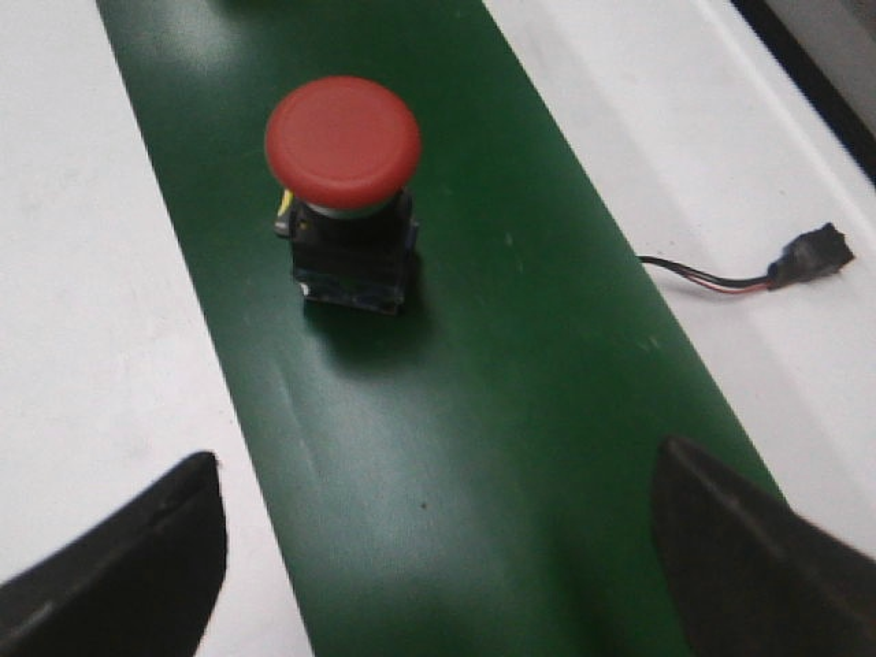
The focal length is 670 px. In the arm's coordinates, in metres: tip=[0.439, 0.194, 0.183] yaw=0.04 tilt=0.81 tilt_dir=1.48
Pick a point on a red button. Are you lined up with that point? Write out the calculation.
Red button: pixel (342, 164)
Going straight down, the gripper lands at: (414, 551)
Gap right in the picture: about -0.022 m
Gap up in the picture: about 0.075 m
Picture right, in the arm's axes = (cos(yaw), sin(yaw)) = (cos(0.04), sin(0.04)) = (0.999, 0.040)
Picture up, in the arm's axes = (-sin(yaw), cos(yaw)) = (-0.040, 0.999)
Move = gap right * picture right + gap up * picture up = -0.022 * (0.999, 0.040) + 0.075 * (-0.040, 0.999) = (-0.025, 0.074) m
Target = tip + move = (0.439, 0.194) + (-0.025, 0.074) = (0.414, 0.268) m
Distance to move = sqrt((-0.025)^2 + 0.074^2) = 0.078 m
Lined up (within 0.02 m)? 0.078 >= 0.02, so no
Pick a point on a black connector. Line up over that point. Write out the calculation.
Black connector: pixel (809, 253)
Going straight down, the gripper lands at: (414, 551)
Gap right in the picture: about 0.188 m
Gap up in the picture: about 0.135 m
Picture right, in the arm's axes = (cos(yaw), sin(yaw)) = (cos(0.04), sin(0.04)) = (0.999, 0.040)
Picture up, in the arm's axes = (-sin(yaw), cos(yaw)) = (-0.040, 0.999)
Move = gap right * picture right + gap up * picture up = 0.188 * (0.999, 0.040) + 0.135 * (-0.040, 0.999) = (0.182, 0.142) m
Target = tip + move = (0.439, 0.194) + (0.182, 0.142) = (0.621, 0.336) m
Distance to move = sqrt(0.182^2 + 0.142^2) = 0.231 m
Lined up before moving (within 0.02 m)? 0.231 >= 0.02, so no
